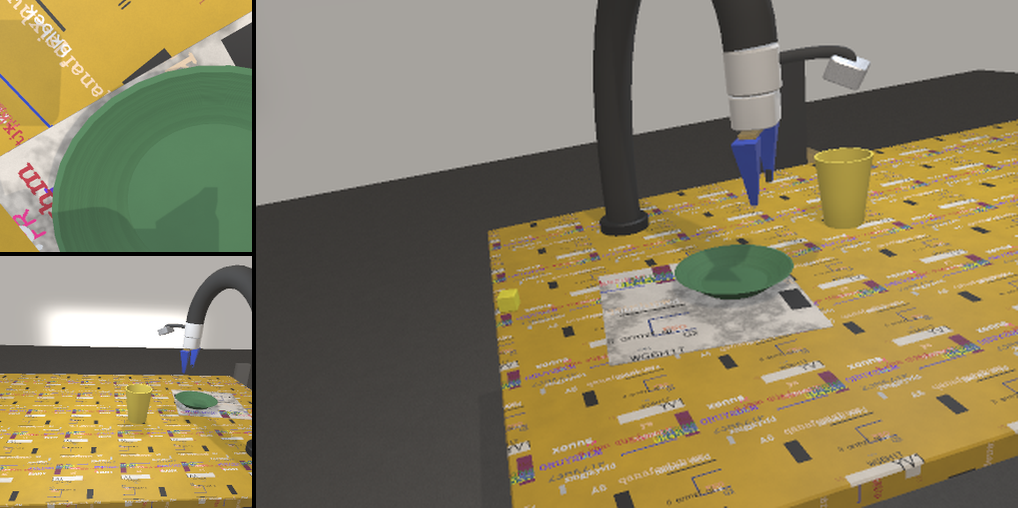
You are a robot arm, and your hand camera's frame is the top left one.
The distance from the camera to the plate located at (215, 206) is 0.286 meters.
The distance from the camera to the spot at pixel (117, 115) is 0.256 meters.
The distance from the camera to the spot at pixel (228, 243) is 0.293 meters.
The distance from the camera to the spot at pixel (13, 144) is 0.292 meters.
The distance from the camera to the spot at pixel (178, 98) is 0.255 meters.
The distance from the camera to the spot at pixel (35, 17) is 0.266 meters.
